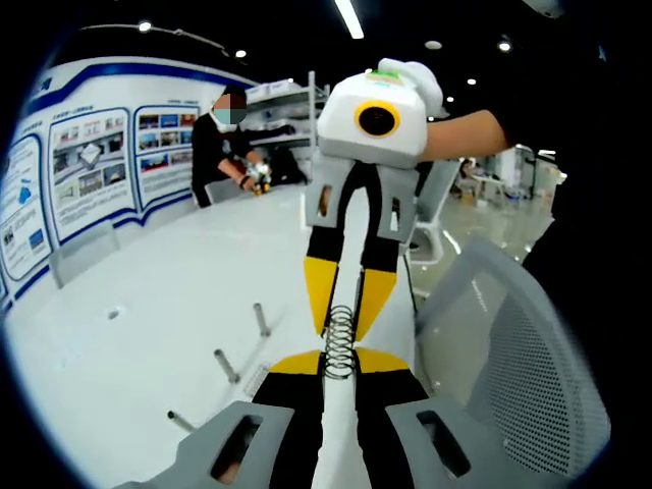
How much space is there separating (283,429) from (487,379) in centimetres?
24.3

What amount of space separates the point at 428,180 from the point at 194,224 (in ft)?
4.69

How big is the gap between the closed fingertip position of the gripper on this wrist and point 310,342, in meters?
0.19

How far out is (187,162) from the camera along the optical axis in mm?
1977

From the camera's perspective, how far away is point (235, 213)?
3.284 ft

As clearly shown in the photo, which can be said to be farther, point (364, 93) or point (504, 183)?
point (504, 183)

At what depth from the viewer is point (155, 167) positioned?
1561mm

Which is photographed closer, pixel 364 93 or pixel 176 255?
pixel 364 93

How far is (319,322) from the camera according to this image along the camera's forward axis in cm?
12.4

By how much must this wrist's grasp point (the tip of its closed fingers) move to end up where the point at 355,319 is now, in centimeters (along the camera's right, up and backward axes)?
(1.1, 1.6, -1.2)

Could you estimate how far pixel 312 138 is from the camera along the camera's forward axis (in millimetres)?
1993

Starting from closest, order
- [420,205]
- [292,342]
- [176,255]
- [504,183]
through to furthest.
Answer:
[292,342] → [176,255] → [420,205] → [504,183]

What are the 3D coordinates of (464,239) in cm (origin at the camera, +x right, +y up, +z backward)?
(163.3, 11.9, -229.6)

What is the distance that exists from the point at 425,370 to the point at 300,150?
2.72m

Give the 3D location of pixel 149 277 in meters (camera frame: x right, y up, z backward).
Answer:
(-0.507, -0.078, -0.440)

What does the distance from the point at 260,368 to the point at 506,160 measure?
5.96 meters

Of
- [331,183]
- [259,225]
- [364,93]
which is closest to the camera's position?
[364,93]

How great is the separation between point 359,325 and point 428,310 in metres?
0.24

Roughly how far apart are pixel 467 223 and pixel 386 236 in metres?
3.44

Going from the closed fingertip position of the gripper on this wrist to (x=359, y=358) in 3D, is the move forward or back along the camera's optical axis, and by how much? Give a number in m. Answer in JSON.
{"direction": "back", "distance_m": 0.021}

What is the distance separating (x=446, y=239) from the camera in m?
2.31

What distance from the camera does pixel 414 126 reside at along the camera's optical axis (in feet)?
0.37

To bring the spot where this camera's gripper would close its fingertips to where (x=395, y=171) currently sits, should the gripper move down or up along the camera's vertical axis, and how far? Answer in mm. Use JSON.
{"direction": "up", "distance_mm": 117}

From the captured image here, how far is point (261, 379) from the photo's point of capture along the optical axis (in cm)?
22.9

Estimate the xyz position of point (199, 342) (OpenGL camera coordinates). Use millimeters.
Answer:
(-209, -147, -272)

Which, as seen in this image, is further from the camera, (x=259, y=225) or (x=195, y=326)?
(x=259, y=225)

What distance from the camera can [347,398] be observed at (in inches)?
8.13
